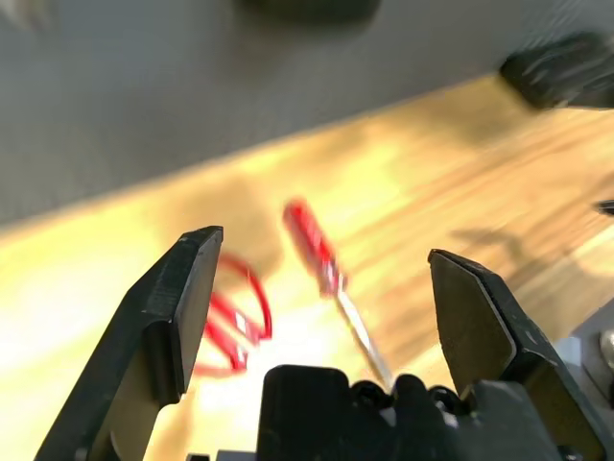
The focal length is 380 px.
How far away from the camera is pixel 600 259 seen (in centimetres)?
35.4

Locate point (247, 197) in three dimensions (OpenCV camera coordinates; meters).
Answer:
(-0.055, -0.035, 0.361)

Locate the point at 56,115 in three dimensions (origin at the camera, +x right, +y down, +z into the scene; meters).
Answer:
(-0.150, -0.072, 0.226)

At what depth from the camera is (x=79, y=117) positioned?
235 millimetres

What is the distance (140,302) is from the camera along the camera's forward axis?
8.0 centimetres

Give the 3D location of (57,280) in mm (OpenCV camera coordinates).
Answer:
(-202, 38, 306)

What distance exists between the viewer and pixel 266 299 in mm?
315

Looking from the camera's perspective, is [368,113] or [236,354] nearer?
[236,354]

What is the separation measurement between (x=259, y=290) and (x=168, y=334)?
0.24 meters

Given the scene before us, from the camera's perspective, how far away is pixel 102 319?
0.29 metres

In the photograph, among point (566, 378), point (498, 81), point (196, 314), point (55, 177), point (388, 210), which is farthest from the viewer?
point (498, 81)

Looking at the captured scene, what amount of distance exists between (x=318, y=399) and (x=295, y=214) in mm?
288

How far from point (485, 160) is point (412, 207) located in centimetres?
11.1

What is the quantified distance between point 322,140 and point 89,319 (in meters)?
0.27

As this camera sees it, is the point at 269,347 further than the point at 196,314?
Yes

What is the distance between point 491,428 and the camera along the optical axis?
5.8cm

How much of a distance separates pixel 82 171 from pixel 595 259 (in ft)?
1.47

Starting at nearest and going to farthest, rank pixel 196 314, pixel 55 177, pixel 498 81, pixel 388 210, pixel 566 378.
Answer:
pixel 566 378 → pixel 196 314 → pixel 55 177 → pixel 388 210 → pixel 498 81

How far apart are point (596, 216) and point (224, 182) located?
0.38 meters

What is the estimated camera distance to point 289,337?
301 millimetres

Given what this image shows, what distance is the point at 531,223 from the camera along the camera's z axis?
36.9cm

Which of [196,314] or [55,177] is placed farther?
[55,177]

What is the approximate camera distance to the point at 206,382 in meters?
0.28
